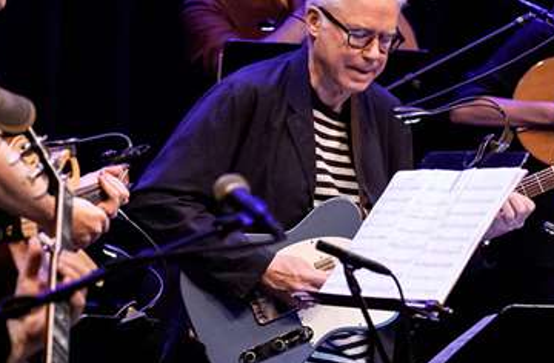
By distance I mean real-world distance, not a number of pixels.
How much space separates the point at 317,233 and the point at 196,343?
549 mm

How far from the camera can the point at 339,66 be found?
929 cm

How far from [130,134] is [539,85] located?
74.0 inches

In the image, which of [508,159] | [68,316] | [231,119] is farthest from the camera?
[231,119]

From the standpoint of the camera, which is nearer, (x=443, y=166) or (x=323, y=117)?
(x=443, y=166)

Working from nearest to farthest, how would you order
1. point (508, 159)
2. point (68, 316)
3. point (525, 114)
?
1. point (68, 316)
2. point (508, 159)
3. point (525, 114)

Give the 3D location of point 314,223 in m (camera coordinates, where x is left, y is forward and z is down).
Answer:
(-0.13, 9.12, 0.14)

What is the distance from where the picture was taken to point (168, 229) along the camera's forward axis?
29.9 ft

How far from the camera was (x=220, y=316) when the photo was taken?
8989 millimetres

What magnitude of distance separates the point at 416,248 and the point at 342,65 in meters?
1.92

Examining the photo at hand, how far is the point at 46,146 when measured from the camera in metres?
6.93

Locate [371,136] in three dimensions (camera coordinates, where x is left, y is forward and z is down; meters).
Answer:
(-0.33, 9.57, -0.16)

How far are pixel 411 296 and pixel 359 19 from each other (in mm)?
2270

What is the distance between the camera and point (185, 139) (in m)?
9.27

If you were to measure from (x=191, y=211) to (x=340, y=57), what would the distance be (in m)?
0.74

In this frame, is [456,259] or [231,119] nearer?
[456,259]

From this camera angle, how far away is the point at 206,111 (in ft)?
30.5

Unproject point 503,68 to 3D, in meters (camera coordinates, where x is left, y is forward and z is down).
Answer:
(-1.03, 12.37, -0.51)

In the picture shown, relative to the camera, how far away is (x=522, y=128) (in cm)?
1203

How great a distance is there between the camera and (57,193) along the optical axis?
6.45 metres

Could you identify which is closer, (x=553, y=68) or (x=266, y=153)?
(x=266, y=153)

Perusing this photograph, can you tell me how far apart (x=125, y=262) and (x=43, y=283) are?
0.76m

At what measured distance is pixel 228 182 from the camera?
19.1ft
